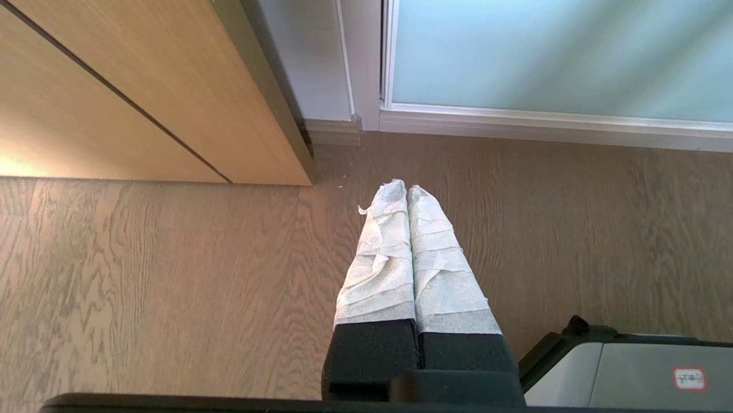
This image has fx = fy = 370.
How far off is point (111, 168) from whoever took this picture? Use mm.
667mm.

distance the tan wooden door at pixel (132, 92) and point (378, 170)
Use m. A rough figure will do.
0.45m.

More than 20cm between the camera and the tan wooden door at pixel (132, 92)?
Yes.

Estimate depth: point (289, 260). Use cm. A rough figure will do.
71cm.

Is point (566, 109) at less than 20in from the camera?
No.

